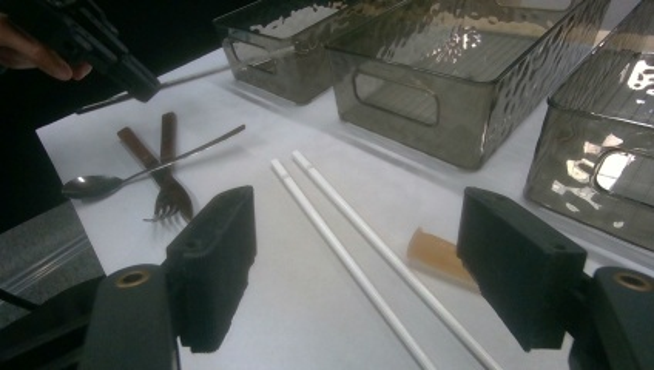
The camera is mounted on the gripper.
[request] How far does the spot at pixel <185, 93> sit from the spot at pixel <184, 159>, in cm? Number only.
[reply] 15.8
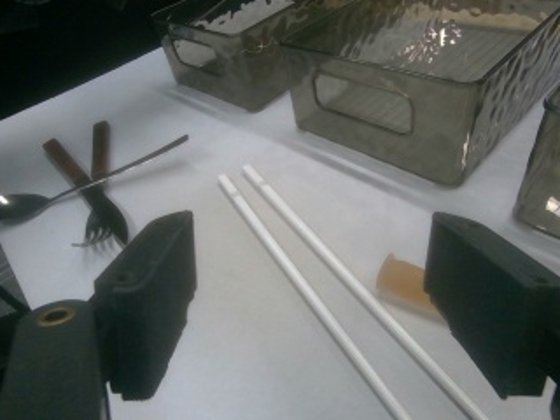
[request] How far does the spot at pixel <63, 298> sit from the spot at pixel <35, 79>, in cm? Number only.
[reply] 104.1
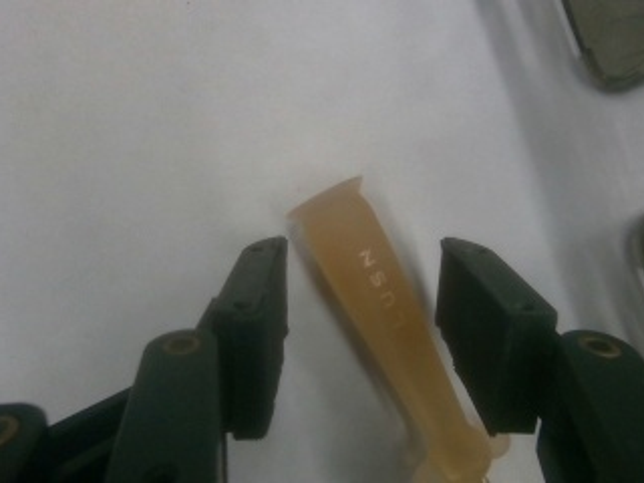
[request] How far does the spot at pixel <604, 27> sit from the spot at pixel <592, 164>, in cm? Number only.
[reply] 3.6
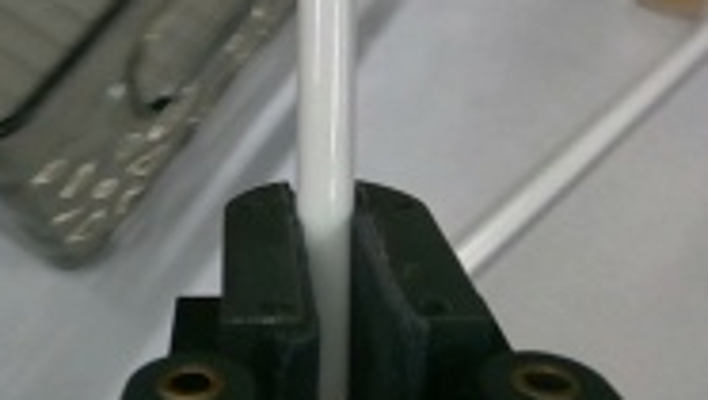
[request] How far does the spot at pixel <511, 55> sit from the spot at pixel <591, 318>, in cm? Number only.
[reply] 7.5
